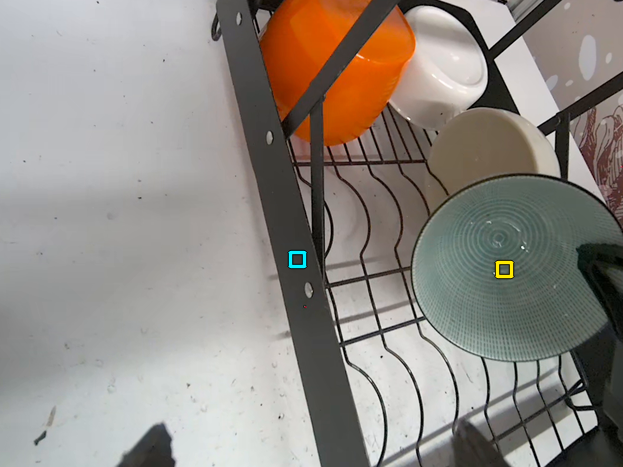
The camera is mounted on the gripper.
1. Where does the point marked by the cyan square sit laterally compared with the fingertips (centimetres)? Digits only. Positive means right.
-0.5
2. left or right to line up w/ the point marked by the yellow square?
right
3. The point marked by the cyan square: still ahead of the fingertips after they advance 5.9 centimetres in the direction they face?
Yes.
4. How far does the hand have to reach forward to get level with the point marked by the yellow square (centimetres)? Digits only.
14.5
